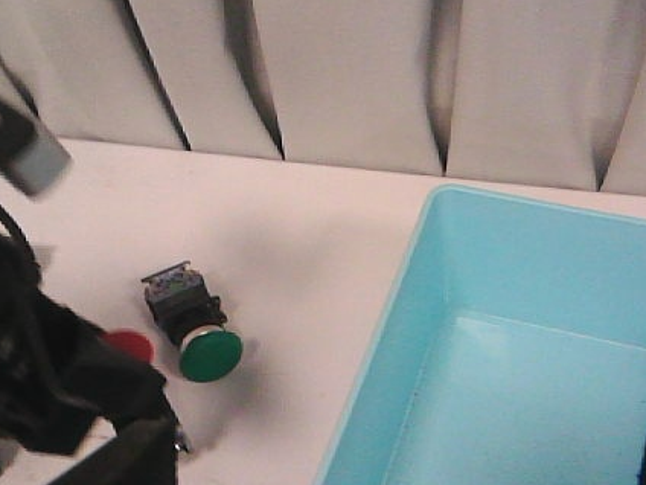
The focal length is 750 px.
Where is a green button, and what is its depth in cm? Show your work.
Position in the image: (212, 353)
Endpoints: (180, 356), (239, 356)
Apparent size = 239 - 180 = 59 px
True size ≈ 3.6 cm
Depth = focal length · true size / apparent size = 750 · 3.6 / 59 = 45.8 cm
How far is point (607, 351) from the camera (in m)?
0.467
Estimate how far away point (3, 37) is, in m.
0.541
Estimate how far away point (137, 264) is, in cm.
52.5
